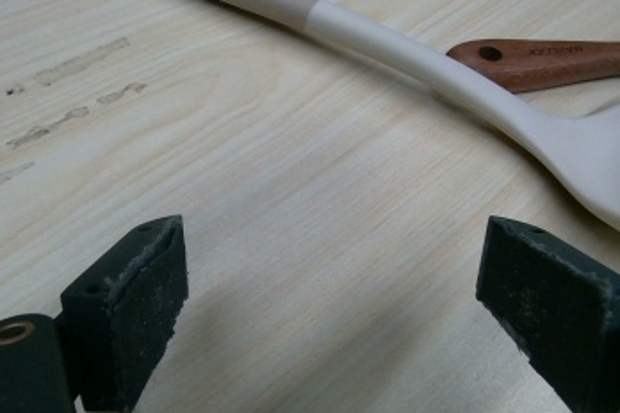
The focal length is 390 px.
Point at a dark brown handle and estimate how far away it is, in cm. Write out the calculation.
Pixel: (526, 64)
Endpoints: (562, 41), (563, 84)
Size in pixels = √((563 - 562)² + (84 - 41)²) = 43 px
Actual size ≈ 1.8 cm
Depth = focal length · actual size / size in pixels = 390 · 1.8 / 43 = 16.3 cm
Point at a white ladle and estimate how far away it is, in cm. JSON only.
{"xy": [606, 152], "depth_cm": 15.1}
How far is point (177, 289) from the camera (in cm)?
8.7
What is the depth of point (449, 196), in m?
0.139
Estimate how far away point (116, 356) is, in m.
0.065
